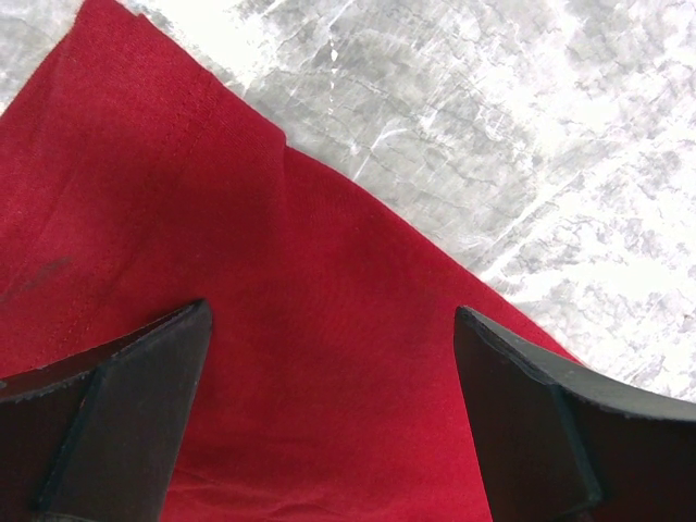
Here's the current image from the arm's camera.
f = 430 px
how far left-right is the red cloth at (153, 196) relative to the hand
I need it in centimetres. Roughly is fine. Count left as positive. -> +5
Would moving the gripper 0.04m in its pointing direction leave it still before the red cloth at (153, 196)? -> no
